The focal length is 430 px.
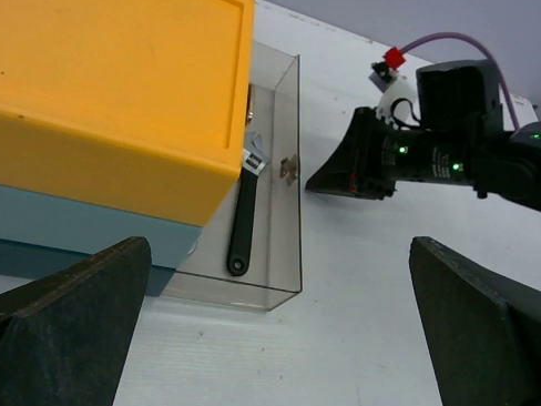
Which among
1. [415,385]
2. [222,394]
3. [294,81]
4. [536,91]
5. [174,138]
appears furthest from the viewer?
[536,91]

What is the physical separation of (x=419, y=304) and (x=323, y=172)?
38.6 centimetres

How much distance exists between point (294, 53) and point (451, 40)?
338mm

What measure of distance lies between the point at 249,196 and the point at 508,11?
0.61 metres

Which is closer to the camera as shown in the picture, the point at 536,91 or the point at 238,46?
the point at 238,46

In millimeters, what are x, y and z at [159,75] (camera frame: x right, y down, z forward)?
(-62, -71, 246)

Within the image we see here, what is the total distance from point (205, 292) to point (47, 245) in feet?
0.49

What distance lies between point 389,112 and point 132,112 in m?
0.31

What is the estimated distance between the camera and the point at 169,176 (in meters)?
0.24

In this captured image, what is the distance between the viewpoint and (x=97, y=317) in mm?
113

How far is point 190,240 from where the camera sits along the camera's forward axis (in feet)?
1.00

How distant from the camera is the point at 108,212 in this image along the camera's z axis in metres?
0.28

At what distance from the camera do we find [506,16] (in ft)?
2.46

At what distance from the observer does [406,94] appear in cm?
46.3

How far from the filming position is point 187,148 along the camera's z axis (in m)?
0.23

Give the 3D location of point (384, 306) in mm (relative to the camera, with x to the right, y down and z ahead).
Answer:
(137, 124, 515)

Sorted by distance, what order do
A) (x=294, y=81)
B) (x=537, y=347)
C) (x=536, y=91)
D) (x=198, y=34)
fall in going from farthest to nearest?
(x=536, y=91)
(x=294, y=81)
(x=198, y=34)
(x=537, y=347)

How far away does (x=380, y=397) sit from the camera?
45.7cm

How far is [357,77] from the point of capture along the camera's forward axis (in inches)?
28.07

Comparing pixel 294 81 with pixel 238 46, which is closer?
pixel 238 46

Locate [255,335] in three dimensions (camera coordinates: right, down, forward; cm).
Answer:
(-1.4, 13.3, 43.7)

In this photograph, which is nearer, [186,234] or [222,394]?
[186,234]
